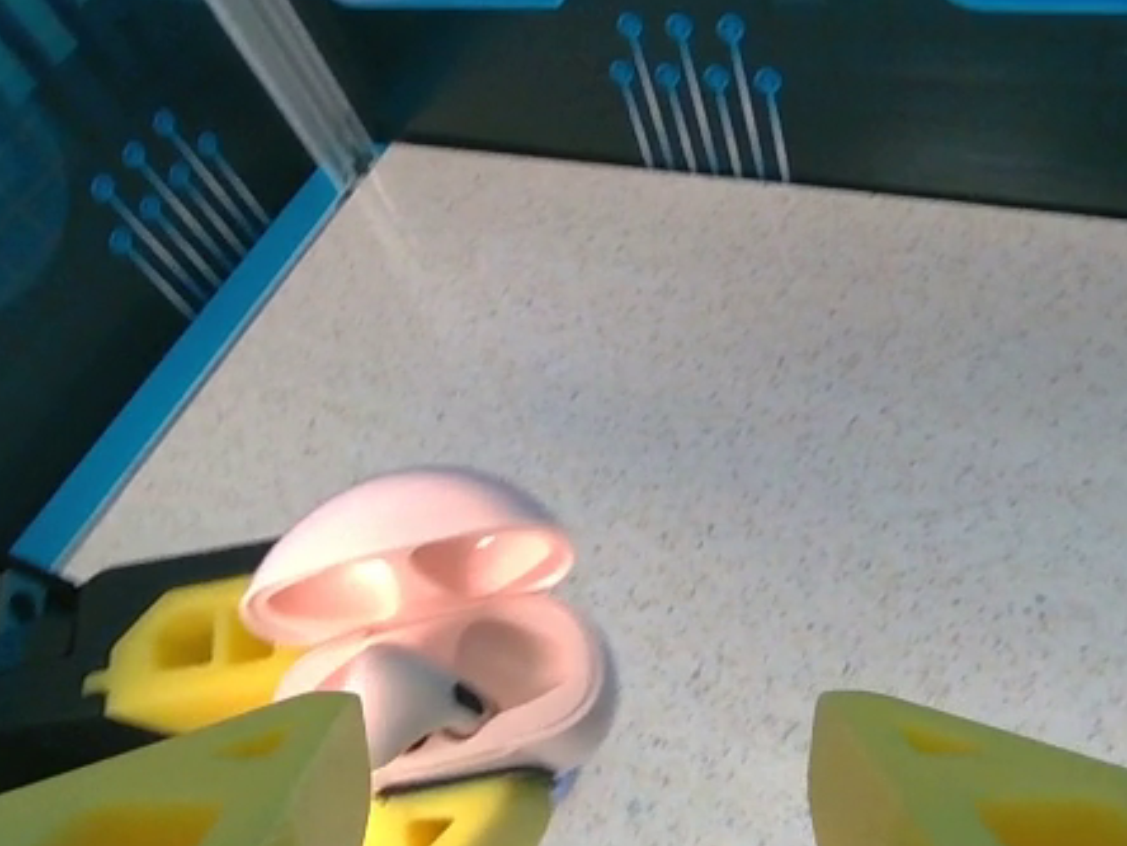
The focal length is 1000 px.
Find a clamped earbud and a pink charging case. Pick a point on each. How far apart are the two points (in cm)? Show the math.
Clamped earbud: pixel (412, 702), depth ~ 13.1 cm
Pink charging case: pixel (442, 562), depth ~ 13.9 cm
Gap in the image plane ~ 1.7 cm
Depth gap = 13.9 - 13.1 = 0.8 cm
Total distance = sqrt(gap in the image plane**2 + depth gap**2) = sqrt(1.7**2 + 0.8**2) = 1.9 cm
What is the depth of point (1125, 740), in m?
0.43
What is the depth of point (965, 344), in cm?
57.8
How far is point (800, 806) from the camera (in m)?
0.46
